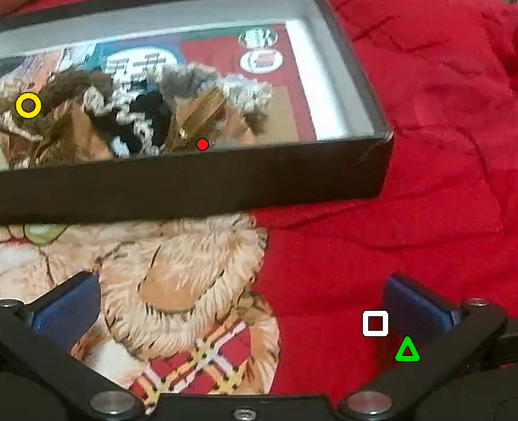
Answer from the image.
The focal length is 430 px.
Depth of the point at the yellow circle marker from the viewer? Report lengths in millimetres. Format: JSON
{"estimate_mm": 252}

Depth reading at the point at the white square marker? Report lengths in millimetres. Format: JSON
{"estimate_mm": 163}

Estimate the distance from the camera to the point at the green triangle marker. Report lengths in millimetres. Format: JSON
{"estimate_mm": 154}

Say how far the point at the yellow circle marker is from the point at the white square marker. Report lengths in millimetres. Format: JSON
{"estimate_mm": 243}

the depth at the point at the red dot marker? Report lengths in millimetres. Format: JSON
{"estimate_mm": 202}

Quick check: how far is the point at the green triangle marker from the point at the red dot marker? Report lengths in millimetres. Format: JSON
{"estimate_mm": 127}

